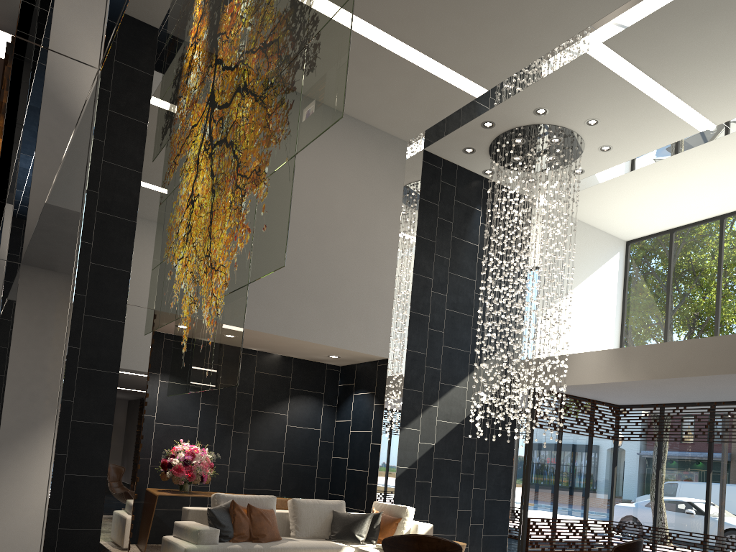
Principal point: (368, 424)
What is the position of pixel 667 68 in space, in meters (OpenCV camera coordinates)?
(3.31, -3.94, 6.85)

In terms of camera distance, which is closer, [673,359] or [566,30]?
[566,30]

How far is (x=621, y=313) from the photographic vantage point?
1165cm

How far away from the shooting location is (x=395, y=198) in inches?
344

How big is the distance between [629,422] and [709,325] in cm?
207

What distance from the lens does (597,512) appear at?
11.2 m

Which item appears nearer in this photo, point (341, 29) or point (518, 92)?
point (341, 29)

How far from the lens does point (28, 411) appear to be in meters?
2.38

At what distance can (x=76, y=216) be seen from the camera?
248cm

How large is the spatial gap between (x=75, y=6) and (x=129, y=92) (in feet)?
17.4

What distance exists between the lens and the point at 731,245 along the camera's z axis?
10.1 meters

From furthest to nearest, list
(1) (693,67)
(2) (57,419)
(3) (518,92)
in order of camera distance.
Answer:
1. (3) (518,92)
2. (1) (693,67)
3. (2) (57,419)

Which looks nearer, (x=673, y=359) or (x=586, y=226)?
(x=673, y=359)

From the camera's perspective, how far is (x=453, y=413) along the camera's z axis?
30.6 feet

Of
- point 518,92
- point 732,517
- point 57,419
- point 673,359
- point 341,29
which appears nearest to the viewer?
point 57,419

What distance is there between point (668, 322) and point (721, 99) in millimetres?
4261

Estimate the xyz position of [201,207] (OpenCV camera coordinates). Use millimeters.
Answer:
(-1156, -1511, 4305)

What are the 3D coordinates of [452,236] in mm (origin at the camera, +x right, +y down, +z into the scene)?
(1271, -2842, 9330)

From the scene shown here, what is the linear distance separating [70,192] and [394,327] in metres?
6.47

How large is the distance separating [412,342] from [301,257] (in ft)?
6.61

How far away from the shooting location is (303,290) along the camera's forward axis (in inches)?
312

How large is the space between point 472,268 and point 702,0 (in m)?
4.32

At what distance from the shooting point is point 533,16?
6257 millimetres
